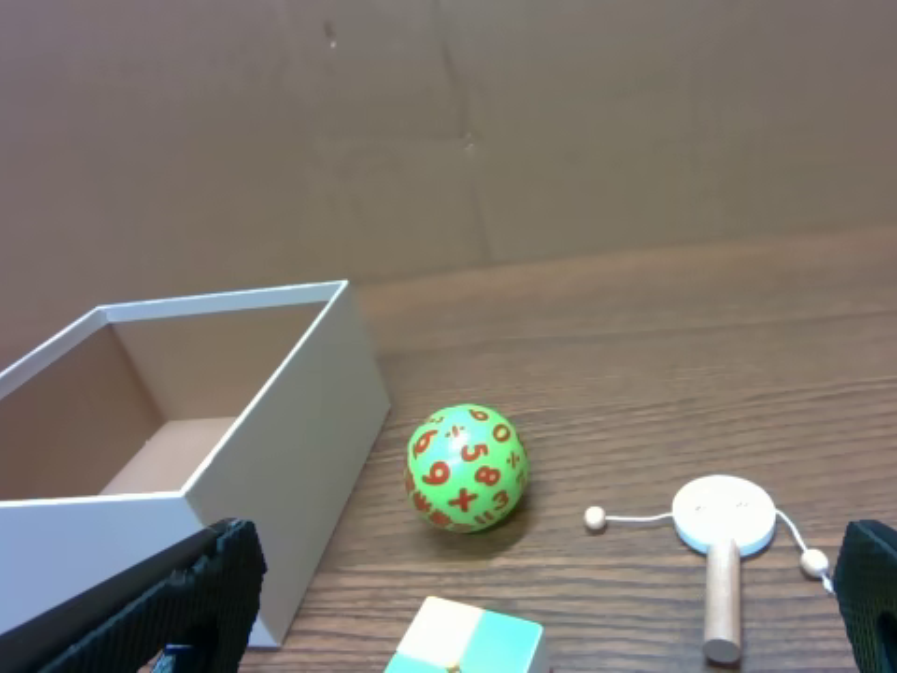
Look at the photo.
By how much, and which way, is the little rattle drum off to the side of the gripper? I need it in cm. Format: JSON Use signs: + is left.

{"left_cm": -9.0}

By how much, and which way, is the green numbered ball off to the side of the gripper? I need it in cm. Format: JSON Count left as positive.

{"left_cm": 3.6}

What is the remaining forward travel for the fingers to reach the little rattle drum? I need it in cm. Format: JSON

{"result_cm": 16.8}

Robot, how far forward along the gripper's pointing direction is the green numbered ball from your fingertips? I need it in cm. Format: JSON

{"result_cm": 17.3}

